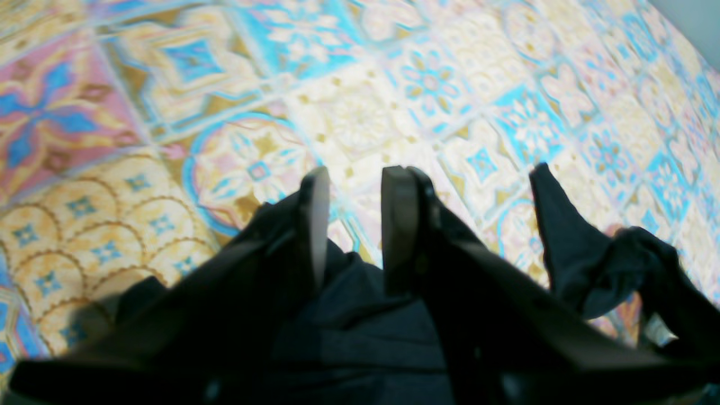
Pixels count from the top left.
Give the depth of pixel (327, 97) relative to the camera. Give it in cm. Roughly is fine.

24 centimeters

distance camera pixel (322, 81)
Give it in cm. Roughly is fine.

24 centimeters

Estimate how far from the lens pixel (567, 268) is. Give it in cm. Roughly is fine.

28 centimeters

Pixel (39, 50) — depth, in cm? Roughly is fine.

17 centimeters

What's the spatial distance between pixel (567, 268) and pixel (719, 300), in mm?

281 millimeters

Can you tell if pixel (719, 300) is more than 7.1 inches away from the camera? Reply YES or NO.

YES

